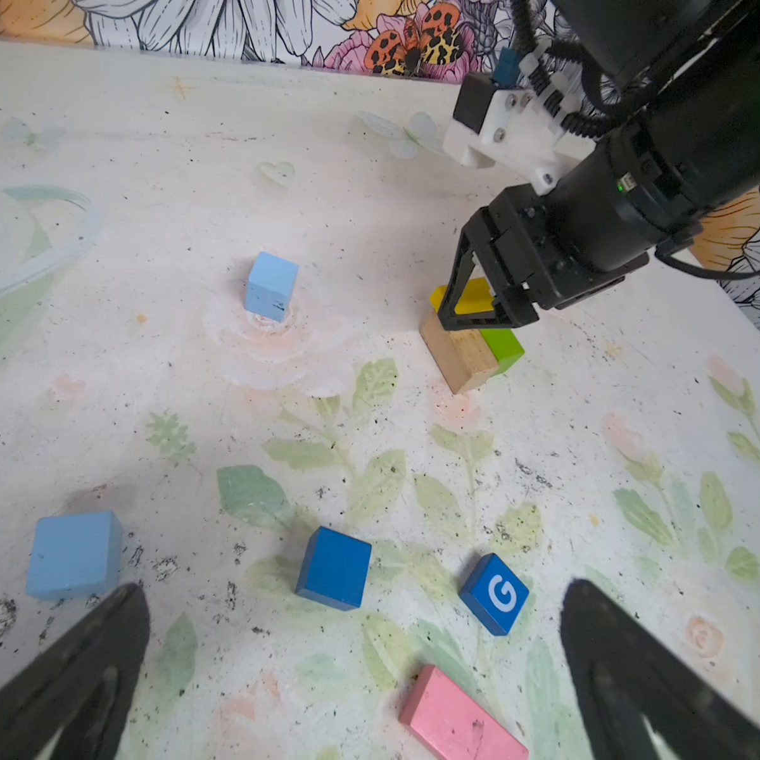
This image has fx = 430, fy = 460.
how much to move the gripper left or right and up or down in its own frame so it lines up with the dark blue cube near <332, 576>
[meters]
0.011 meters left, then 0.098 meters down
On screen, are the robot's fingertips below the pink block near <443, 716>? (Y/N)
N
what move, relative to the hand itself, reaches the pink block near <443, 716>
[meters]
0.044 meters right, then 0.155 meters down, then 0.056 meters forward
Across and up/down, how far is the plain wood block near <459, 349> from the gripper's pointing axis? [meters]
0.079 meters right, then 0.045 meters down
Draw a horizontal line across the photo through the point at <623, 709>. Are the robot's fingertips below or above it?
above
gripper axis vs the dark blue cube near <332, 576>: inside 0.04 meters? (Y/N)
N
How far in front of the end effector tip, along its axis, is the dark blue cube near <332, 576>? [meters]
0.088 meters
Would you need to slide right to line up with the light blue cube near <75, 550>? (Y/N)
N
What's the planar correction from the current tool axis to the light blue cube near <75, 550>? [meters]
0.125 meters left, then 0.067 meters down
